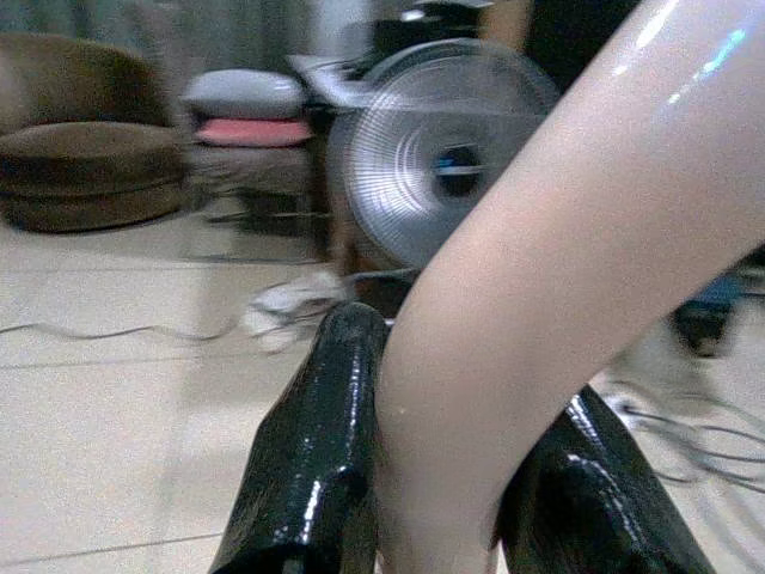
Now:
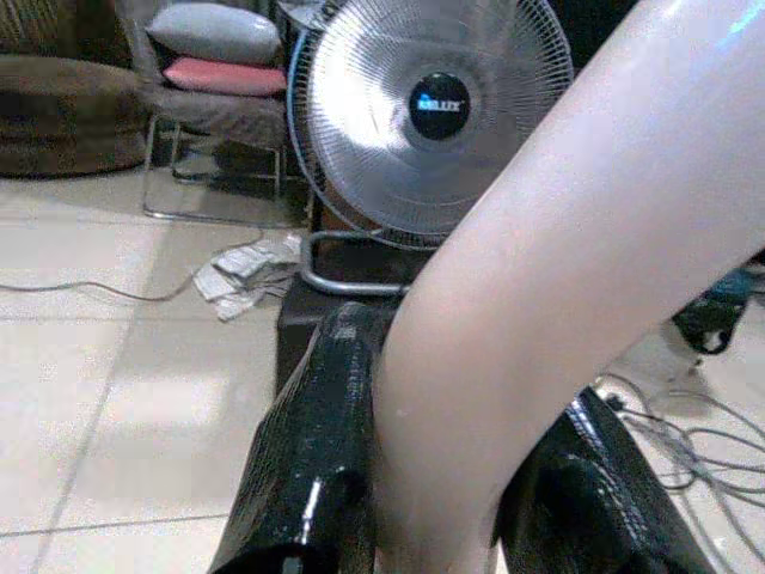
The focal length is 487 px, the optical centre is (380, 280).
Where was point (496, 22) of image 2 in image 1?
[501, 94]
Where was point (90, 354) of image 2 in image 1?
[159, 391]
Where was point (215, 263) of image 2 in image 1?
[259, 302]
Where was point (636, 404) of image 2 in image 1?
[647, 408]
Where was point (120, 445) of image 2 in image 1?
[198, 468]
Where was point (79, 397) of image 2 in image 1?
[157, 429]
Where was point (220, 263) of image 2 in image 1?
[264, 302]
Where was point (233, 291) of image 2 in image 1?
[277, 326]
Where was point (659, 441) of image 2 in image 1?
[668, 440]
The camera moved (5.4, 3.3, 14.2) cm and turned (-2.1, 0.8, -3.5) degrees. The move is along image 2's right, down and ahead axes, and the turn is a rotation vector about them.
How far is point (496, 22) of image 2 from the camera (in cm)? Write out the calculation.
Match in image 1: (501, 94)
Lens distortion: small
Corrected for the turn = (501, 94) rotated by (2.1, -0.8, 3.5) degrees = (507, 82)
Parallax in y = 82 - 22 = 60 px
Pixels from centre = 82 - 280 = -198 px
Depth = (focal length × move down - pixels from centre × move ahead) / parallax = (487 × 3.3 - (-198) × 14.2) / 60 = (1607.1 - (-2811.6)) / 60 = 4418.7 / 60 = 73.6 cm
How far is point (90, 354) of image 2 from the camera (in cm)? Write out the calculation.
Match in image 1: (159, 391)
Lens distortion: small
Corrected for the turn = (159, 391) rotated by (2.1, -0.8, 3.5) degrees = (147, 359)
Parallax in x = 147 - 90 = 57 px
Pixels from centre = 147 - 380 = -233 px
Depth = (focal length × move right - pixels from centre × move ahead) / parallax = (487 × 5.4 - (-233) × 14.2) / 57 = (2629.8 - (-3308.6)) / 57 = 5938.4 / 57 = 104.2 cm
